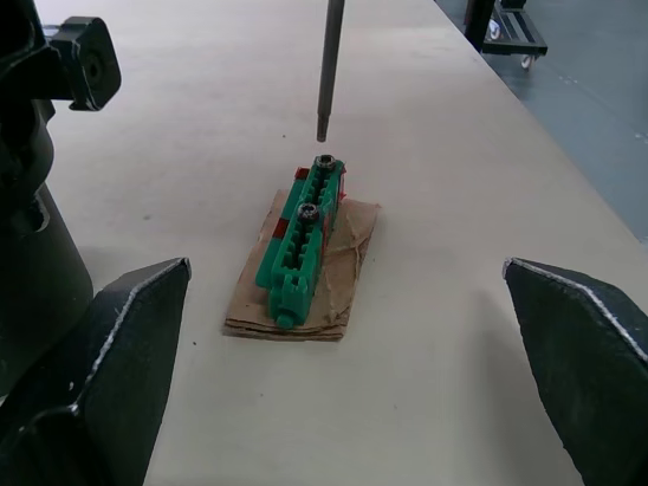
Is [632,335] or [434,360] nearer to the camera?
[632,335]

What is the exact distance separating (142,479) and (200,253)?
0.197 ft

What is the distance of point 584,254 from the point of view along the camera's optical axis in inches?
5.00

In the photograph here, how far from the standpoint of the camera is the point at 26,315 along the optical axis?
3.46 inches

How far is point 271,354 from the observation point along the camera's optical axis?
0.337 feet

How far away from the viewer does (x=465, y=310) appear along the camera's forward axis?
0.112 meters

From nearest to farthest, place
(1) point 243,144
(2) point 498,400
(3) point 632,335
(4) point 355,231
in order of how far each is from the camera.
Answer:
1. (3) point 632,335
2. (2) point 498,400
3. (4) point 355,231
4. (1) point 243,144

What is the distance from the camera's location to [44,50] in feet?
0.223

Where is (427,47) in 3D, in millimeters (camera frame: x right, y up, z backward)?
(52, 98, -236)

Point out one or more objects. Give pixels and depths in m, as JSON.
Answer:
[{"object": "green screw holder", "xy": [302, 240], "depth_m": 0.111}]

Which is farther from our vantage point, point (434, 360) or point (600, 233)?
point (600, 233)

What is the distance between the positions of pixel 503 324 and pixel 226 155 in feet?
0.336

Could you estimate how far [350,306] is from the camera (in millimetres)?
110

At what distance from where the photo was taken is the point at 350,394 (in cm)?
9.6

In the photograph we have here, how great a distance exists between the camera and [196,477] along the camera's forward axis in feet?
0.273

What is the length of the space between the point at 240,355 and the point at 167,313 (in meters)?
0.022

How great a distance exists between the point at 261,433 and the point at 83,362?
0.041 meters

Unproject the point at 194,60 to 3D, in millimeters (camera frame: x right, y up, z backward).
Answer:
(-60, 85, -217)
